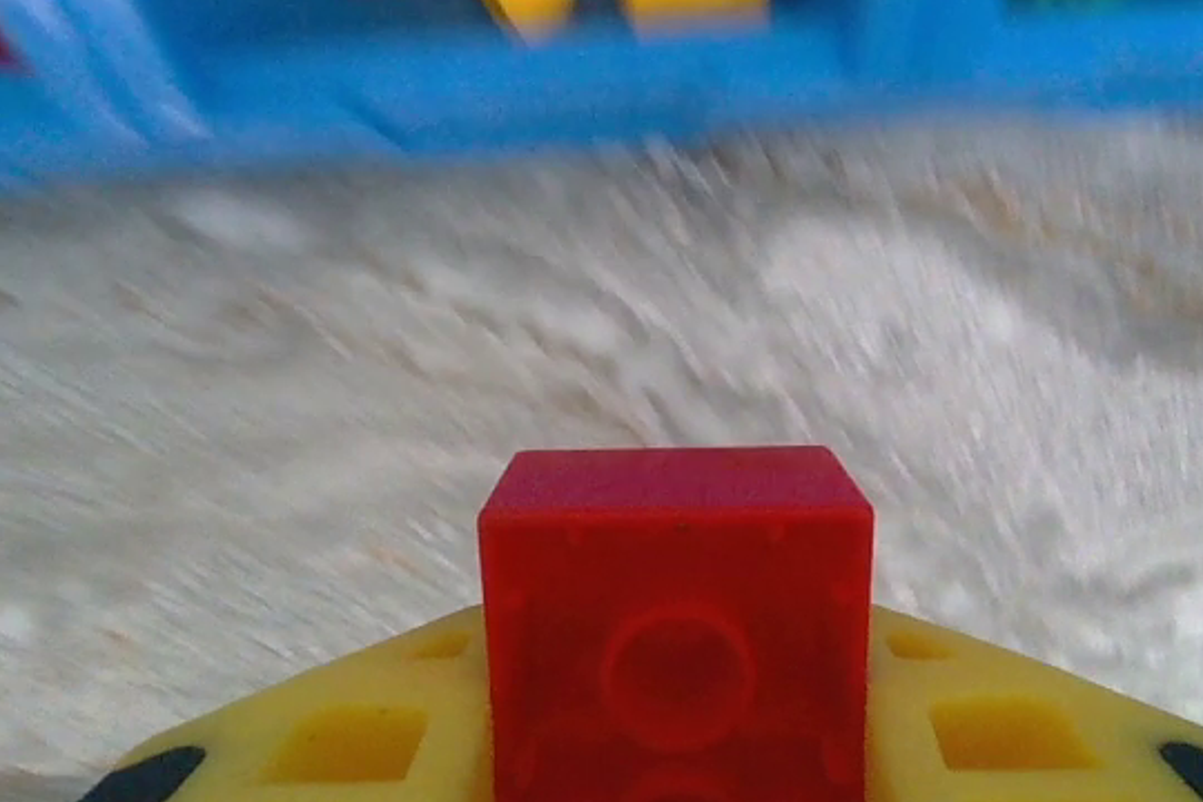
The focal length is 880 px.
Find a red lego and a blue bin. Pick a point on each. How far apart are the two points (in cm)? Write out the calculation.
Red lego: pixel (678, 593), depth ~ 6.2 cm
Blue bin: pixel (177, 38), depth ~ 16.3 cm
Difference across the image ~ 11.8 cm
Depth difference = 16.3 - 6.2 = 10.1 cm
Distance = sqrt(difference across the image**2 + depth difference**2) = sqrt(11.8**2 + 10.1**2) = 15.5 cm
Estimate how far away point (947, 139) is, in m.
0.23
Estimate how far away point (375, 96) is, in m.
0.17
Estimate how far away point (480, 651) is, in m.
0.08
